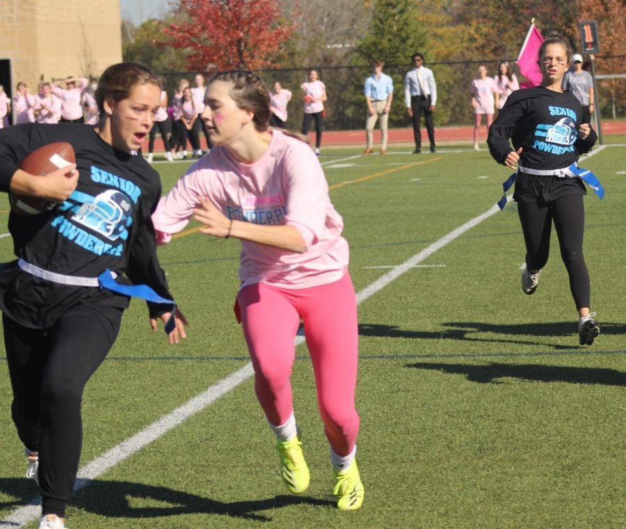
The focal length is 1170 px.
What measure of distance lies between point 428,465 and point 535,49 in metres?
24.3

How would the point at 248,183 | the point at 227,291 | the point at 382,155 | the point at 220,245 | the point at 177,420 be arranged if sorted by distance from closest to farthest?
the point at 248,183 → the point at 177,420 → the point at 227,291 → the point at 220,245 → the point at 382,155

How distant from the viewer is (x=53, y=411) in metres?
4.16

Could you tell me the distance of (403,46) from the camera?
162 ft

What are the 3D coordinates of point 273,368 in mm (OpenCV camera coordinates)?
(-152, 402, 4527)

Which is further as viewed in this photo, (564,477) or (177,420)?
(177,420)

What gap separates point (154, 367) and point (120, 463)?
2010 millimetres

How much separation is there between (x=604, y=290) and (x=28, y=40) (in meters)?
36.2

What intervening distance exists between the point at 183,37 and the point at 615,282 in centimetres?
4455

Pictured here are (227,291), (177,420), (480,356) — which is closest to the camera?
(177,420)

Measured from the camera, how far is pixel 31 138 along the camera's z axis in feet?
14.6

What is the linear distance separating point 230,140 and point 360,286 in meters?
6.05

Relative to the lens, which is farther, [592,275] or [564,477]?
[592,275]

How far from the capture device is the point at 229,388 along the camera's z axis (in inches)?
269

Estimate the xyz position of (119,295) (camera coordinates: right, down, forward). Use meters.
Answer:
(-0.76, 0.12, 4.61)

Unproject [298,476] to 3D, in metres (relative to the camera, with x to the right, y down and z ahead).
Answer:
(-0.06, 0.86, 4.77)

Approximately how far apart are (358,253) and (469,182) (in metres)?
8.23

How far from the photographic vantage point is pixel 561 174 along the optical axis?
7.89 meters

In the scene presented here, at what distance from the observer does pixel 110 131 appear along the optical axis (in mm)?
4559

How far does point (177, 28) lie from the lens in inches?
2076

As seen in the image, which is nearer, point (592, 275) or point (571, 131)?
point (571, 131)

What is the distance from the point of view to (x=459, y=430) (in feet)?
19.2

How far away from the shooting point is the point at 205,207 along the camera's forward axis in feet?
13.1
